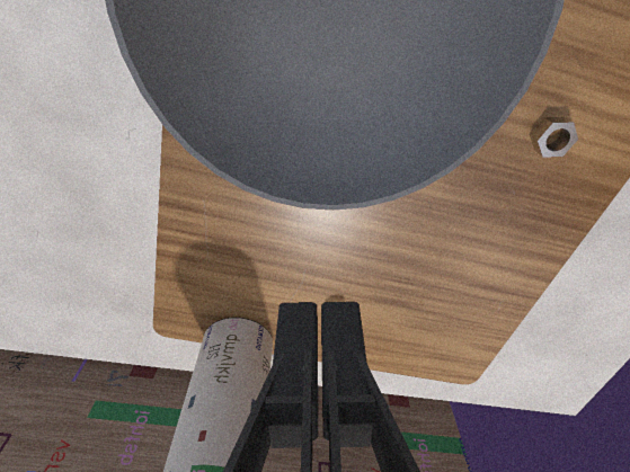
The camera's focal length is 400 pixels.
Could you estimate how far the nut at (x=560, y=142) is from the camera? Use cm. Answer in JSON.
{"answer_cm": 22.0}
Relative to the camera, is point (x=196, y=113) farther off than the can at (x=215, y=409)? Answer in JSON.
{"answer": false}
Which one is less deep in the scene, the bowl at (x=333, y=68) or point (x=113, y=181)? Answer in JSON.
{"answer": "bowl at (x=333, y=68)"}
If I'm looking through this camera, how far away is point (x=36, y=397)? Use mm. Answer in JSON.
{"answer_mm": 517}
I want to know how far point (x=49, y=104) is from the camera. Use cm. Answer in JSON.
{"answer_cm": 21.5}
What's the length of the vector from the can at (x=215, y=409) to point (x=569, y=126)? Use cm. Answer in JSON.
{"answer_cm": 25.2}
